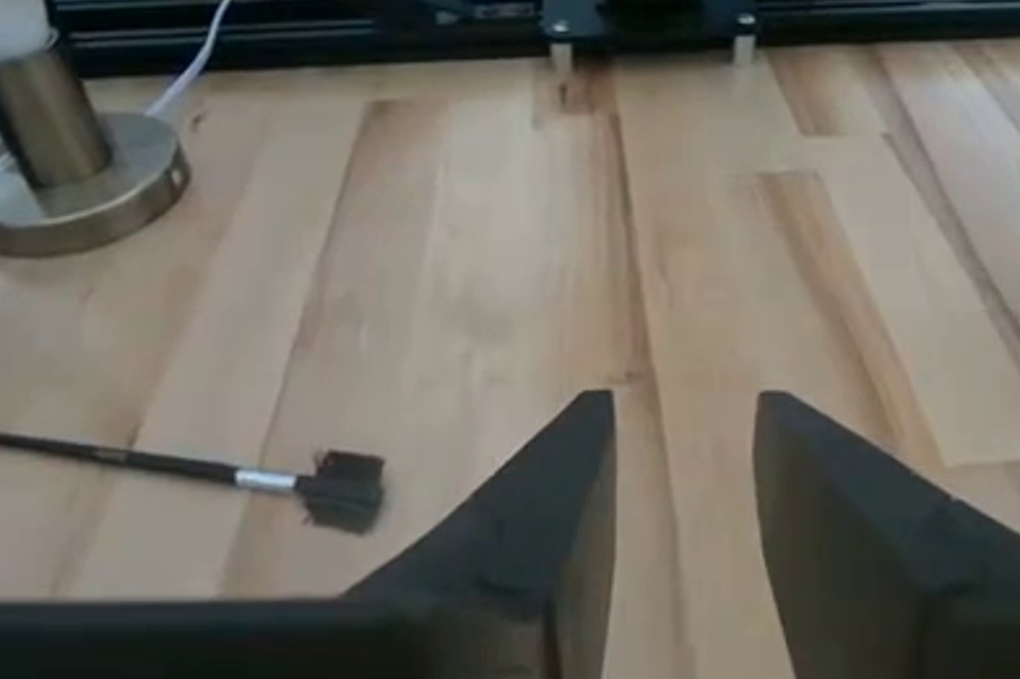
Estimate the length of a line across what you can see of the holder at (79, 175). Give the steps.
Physical size ≈ 8.5 cm
Edge pixels: (46, 47), (84, 249)
Size in pixels = √((84 - 46)² + (249 - 47)²) = 206 px
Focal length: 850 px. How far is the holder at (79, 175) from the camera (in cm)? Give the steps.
Distance = focal length · physical size / size in pixels = 850 · 8.5 / 206 = 35.1 cm
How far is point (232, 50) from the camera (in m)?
0.485
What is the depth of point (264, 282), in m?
0.353
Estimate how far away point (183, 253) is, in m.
0.368
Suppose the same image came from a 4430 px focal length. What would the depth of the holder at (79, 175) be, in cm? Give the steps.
Distance = focal length · physical size / size in pixels = 4430 · 8.5 / 206 = 182.8 cm
